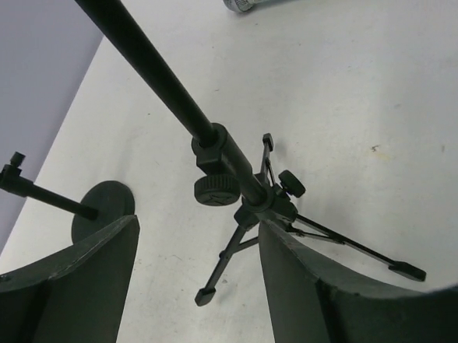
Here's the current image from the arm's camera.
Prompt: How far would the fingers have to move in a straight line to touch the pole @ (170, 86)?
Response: My estimate: 67 millimetres.

